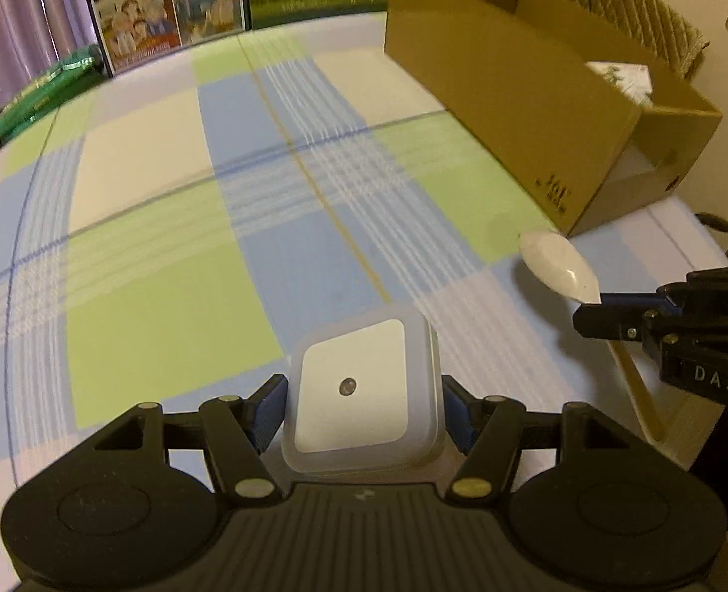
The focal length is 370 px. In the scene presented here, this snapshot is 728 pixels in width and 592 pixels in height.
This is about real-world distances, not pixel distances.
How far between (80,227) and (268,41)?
357 millimetres

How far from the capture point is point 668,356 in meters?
0.11

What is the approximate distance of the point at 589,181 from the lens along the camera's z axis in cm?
21.5

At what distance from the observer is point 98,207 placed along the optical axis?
0.26m

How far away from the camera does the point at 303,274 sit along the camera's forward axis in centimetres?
23.6

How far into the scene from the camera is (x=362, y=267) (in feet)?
0.79

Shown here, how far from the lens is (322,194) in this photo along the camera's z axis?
272 mm

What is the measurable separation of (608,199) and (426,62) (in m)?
0.23

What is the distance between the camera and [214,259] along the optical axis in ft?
0.78

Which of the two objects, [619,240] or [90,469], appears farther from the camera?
[619,240]

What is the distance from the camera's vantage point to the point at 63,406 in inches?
6.91

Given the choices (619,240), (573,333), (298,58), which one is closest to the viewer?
(573,333)

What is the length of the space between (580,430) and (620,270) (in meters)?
0.24

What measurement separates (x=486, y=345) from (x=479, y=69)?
233mm

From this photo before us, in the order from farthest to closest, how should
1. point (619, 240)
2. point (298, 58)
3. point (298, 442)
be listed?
1. point (298, 58)
2. point (619, 240)
3. point (298, 442)

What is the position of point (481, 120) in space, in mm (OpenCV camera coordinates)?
(106, -158, 299)

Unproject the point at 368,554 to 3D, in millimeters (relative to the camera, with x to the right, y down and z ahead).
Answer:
(1, 38, 46)

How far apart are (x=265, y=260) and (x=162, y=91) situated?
30.6 centimetres

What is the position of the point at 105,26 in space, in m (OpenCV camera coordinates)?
(-0.348, -0.361, 0.307)

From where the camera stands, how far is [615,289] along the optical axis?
0.790 ft

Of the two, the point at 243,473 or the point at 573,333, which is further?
the point at 573,333

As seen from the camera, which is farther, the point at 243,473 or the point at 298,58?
the point at 298,58

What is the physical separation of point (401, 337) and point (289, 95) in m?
0.32
